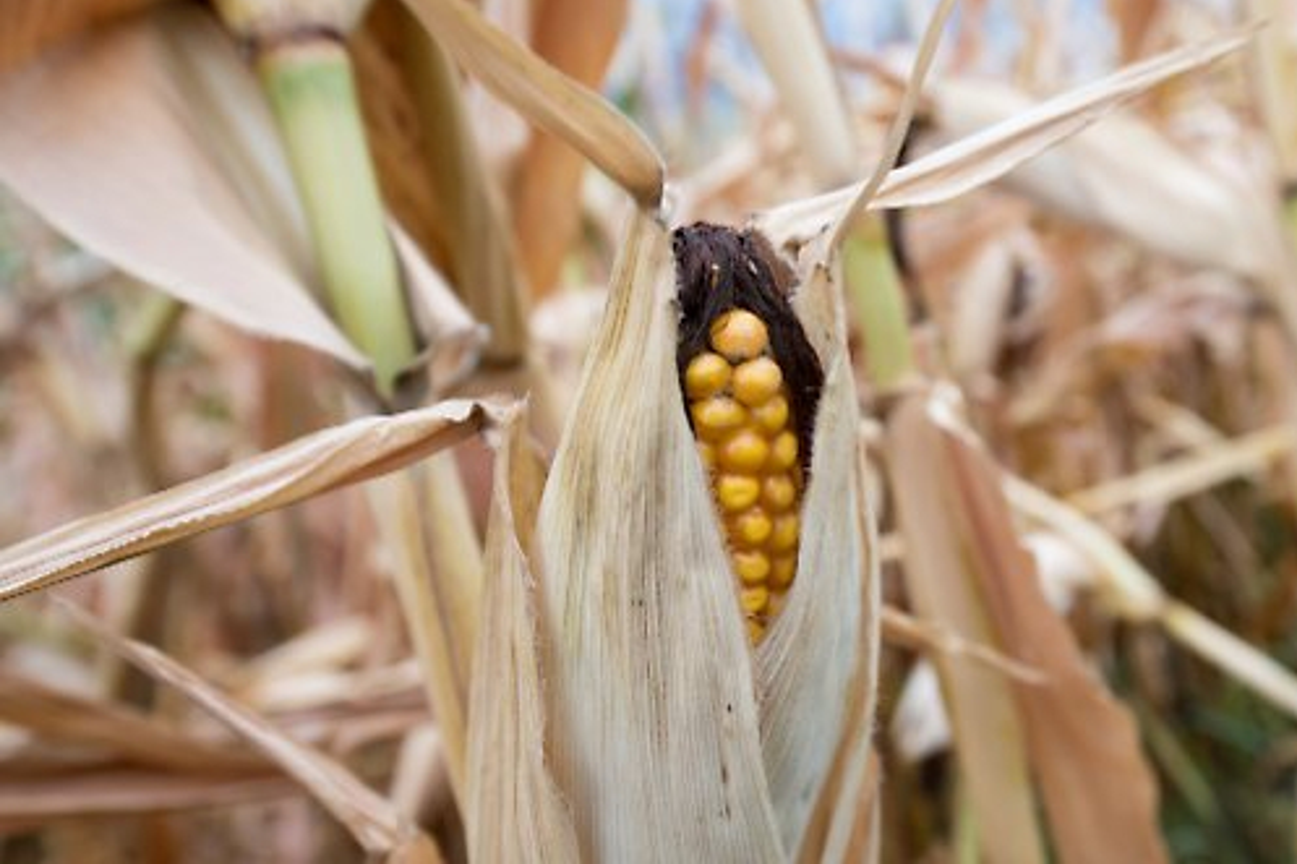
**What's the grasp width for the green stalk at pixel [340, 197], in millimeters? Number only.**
20

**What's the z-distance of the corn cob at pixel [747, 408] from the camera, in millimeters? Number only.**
538

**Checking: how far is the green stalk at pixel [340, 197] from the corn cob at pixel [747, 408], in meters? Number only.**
0.14

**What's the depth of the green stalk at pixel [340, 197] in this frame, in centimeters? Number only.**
61

